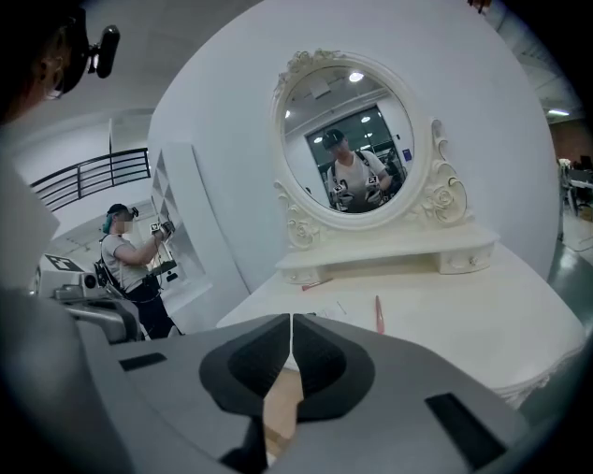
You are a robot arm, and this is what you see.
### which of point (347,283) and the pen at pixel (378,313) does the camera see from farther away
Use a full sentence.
Comparing how far point (347,283) and the pen at pixel (378,313) are from the camera, the farther is point (347,283).

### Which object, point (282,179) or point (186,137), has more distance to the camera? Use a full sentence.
In this photo, of point (282,179) and point (186,137), the more distant one is point (186,137).

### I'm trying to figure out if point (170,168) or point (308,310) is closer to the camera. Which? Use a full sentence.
Between point (170,168) and point (308,310), the one closer to the camera is point (308,310).

